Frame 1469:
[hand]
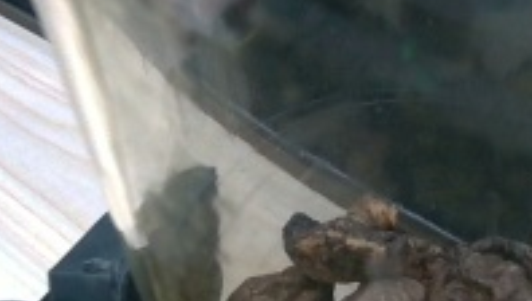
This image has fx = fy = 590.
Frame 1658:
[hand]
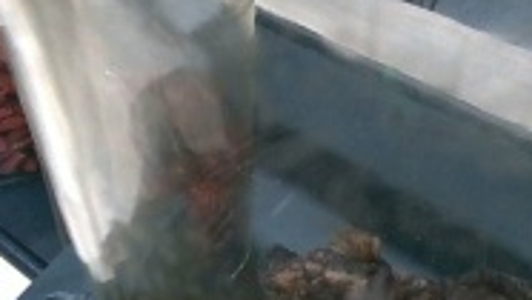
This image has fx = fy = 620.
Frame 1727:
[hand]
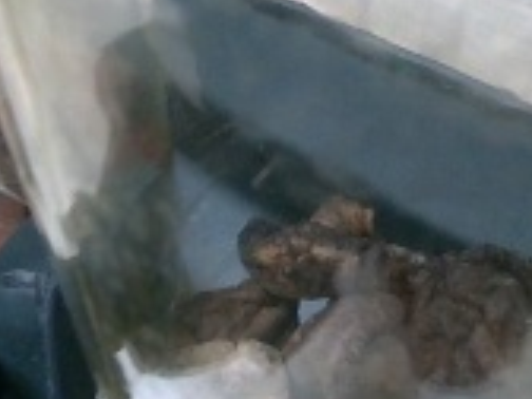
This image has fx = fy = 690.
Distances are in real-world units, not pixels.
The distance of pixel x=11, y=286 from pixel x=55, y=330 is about 6 millimeters.
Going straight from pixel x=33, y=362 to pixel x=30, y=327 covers 4 millimeters.
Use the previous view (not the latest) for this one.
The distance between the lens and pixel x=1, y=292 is 234 millimeters.
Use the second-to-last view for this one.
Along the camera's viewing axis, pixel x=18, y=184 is 261 millimeters out.
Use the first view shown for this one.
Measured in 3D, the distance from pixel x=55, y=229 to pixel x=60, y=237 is 5 millimeters.
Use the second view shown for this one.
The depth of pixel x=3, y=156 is 253 millimeters.
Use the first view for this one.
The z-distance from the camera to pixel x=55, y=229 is 212 millimeters.
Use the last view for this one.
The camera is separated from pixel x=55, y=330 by 72 millimeters.
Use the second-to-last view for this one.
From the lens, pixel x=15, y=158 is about 255 millimeters away.
